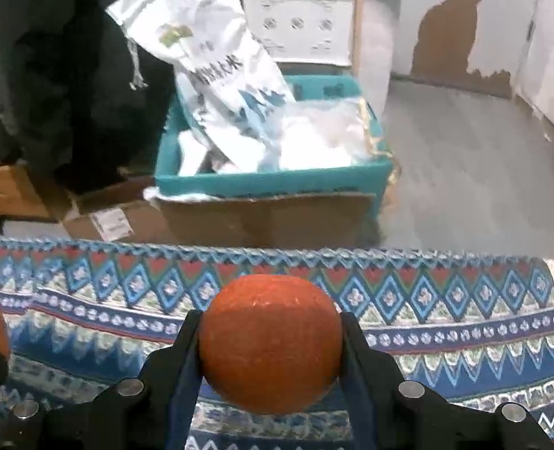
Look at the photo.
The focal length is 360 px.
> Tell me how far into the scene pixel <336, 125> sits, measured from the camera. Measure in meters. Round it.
Maybe 0.51 meters.
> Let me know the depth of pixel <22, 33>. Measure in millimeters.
Estimated at 386 millimeters.
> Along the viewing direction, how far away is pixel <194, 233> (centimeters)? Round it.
It's 57 centimeters away.
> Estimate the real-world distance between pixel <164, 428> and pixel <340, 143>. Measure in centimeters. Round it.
Roughly 51 centimeters in a straight line.
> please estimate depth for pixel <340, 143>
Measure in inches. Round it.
21 inches.
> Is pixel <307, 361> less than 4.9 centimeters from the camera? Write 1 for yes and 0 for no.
0
